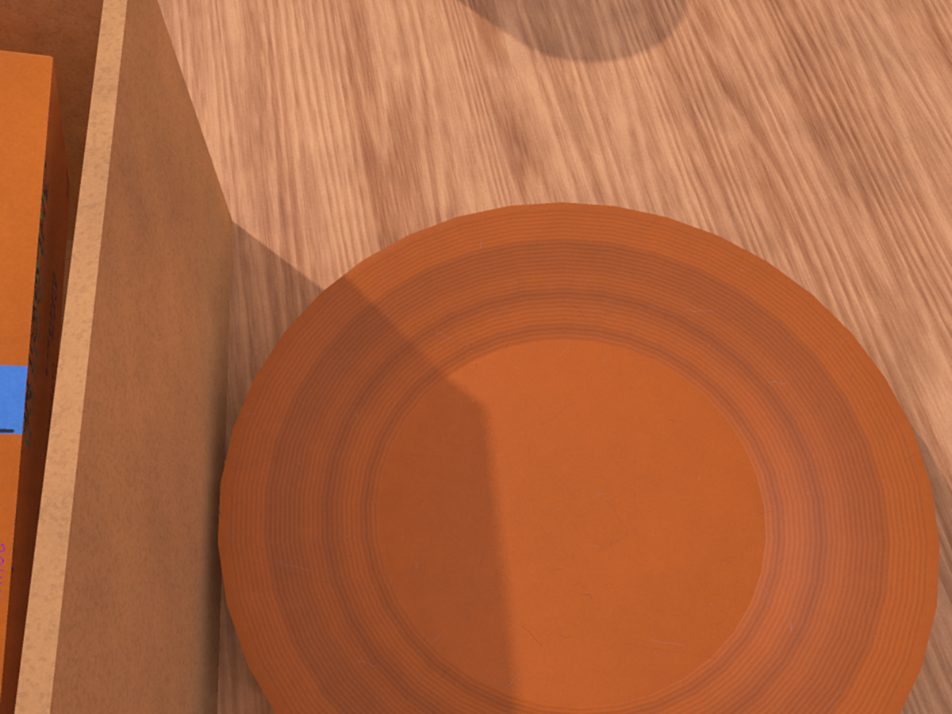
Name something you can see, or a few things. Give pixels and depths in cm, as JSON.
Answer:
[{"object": "plate", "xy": [575, 485], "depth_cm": 30.8}]

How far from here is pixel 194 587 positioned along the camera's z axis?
0.265 m

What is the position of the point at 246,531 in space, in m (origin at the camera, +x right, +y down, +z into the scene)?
(-0.065, 0.049, 0.285)

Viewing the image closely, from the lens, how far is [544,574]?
0.966 feet

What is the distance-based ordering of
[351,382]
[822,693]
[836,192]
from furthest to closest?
[836,192] > [351,382] > [822,693]

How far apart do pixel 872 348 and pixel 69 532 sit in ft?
0.851

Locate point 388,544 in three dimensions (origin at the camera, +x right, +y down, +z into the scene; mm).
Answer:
(-26, 55, 299)

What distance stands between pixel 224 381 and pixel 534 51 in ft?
0.602

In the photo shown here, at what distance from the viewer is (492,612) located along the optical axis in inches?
11.38

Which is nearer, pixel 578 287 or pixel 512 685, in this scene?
pixel 512 685

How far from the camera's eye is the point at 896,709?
0.260 meters

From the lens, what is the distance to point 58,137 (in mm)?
250

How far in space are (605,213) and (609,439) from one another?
3.03 inches

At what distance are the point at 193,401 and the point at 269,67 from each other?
6.79 inches

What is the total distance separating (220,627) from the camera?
11.45 inches

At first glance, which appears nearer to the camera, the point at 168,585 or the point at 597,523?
the point at 168,585

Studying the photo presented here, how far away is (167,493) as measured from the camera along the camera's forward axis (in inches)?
9.70

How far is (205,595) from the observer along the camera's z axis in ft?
0.906
